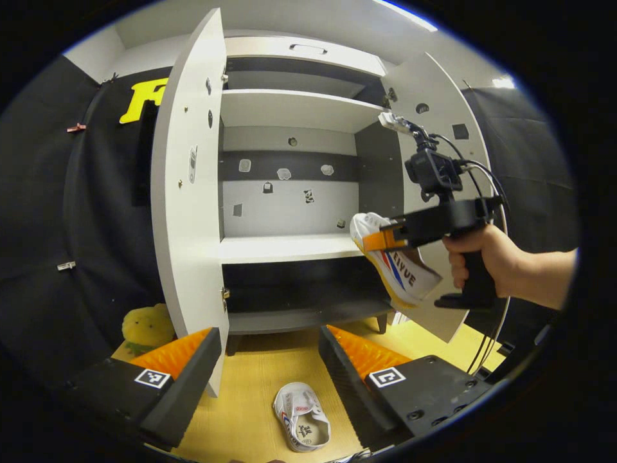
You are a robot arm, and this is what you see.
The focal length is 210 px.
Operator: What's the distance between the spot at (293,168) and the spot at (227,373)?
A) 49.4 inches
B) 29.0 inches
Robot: B)
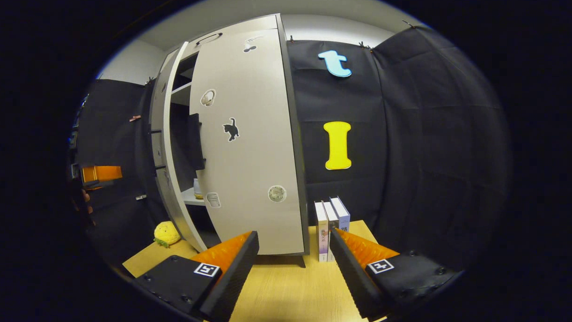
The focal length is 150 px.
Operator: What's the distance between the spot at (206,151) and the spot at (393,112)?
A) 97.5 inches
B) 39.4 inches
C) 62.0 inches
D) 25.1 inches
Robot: B)
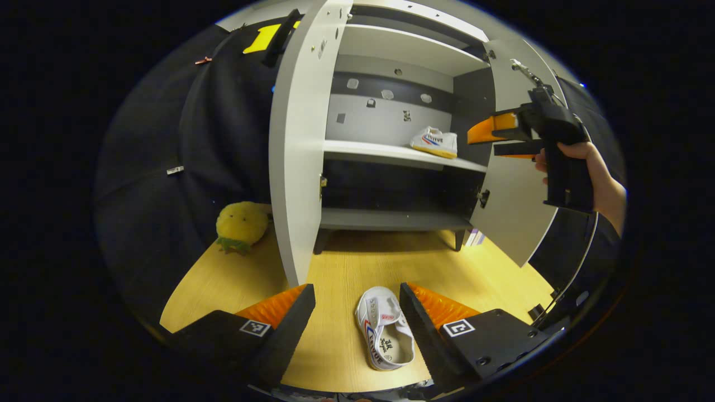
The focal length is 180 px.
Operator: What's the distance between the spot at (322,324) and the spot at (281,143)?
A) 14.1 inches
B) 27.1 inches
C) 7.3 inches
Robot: A)
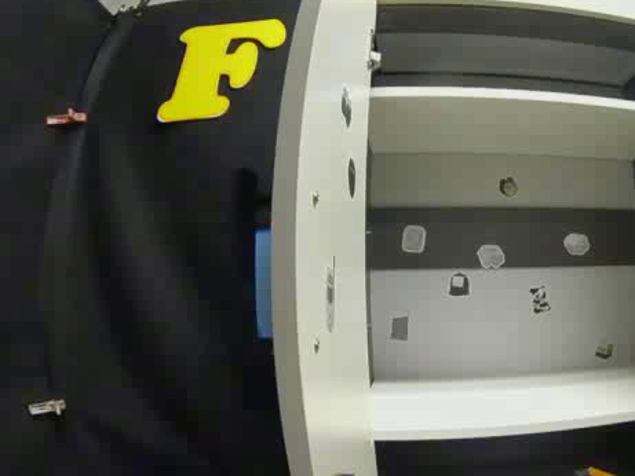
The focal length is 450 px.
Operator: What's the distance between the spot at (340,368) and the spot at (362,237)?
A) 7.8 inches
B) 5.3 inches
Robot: A)
